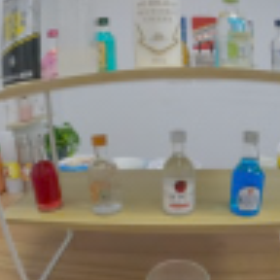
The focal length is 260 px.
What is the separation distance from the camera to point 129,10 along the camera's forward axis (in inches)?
76.60

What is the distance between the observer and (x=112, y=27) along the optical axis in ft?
6.557

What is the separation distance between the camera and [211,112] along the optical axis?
2030mm

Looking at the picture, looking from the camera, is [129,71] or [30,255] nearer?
[129,71]

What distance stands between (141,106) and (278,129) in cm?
118.6

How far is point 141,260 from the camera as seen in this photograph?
0.439 m

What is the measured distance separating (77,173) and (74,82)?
0.263 m

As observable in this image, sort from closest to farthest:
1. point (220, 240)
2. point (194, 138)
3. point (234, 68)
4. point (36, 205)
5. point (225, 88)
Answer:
1. point (234, 68)
2. point (36, 205)
3. point (220, 240)
4. point (225, 88)
5. point (194, 138)

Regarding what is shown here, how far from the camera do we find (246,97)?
76.99 inches

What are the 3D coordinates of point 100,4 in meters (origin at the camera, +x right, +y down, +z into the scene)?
(-0.353, -1.194, 1.969)

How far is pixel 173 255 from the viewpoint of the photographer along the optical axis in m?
0.450

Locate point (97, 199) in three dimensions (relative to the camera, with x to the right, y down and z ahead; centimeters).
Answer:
(-5.2, 7.1, 30.0)

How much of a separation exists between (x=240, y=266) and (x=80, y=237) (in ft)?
1.136

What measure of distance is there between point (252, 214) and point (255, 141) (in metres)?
0.088

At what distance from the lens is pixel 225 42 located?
0.815ft

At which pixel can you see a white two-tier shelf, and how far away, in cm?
(214, 214), 29.0 cm

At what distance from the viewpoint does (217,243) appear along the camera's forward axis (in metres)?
0.472

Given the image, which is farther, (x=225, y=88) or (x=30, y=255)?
(x=225, y=88)
